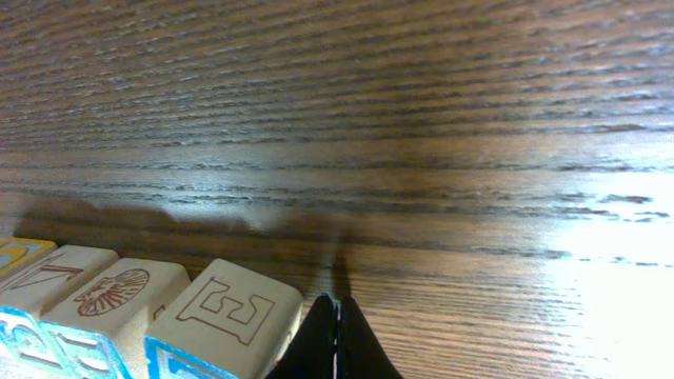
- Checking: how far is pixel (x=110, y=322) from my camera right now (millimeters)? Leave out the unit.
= 91
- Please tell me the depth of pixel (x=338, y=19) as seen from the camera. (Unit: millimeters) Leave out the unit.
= 68
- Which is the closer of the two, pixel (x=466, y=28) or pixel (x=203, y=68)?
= pixel (x=466, y=28)
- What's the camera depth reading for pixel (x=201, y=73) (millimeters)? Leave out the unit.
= 82
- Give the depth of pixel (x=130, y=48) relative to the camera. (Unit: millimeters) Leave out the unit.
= 86
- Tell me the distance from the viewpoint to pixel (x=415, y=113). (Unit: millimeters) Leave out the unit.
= 71
